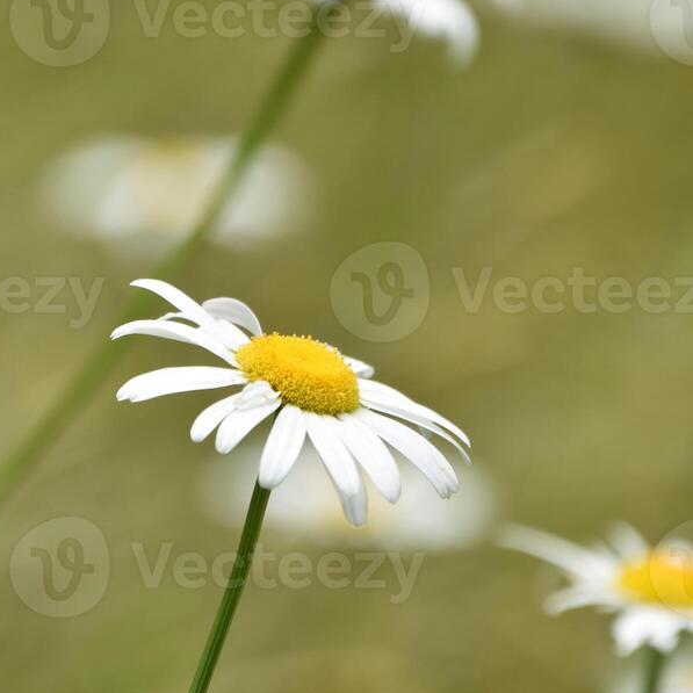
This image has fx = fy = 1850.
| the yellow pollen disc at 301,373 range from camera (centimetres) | 23.9 |
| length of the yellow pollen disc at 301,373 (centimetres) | 1.6 |
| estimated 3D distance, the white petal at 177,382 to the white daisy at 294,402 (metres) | 0.016 |
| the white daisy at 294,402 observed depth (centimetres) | 23.8 |
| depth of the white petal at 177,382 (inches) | 9.2 |
